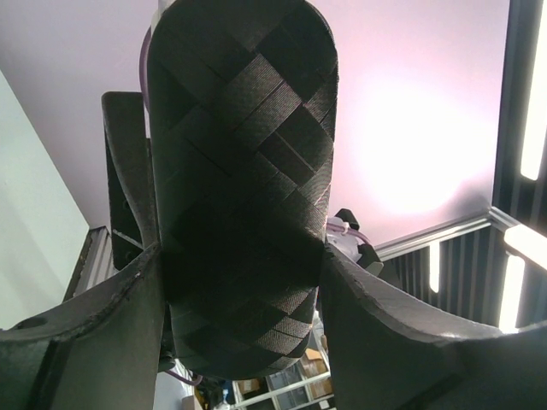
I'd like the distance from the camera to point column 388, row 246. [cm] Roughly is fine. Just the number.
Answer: 101
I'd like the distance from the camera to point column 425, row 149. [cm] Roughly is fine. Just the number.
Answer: 89
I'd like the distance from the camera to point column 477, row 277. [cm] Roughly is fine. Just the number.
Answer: 309
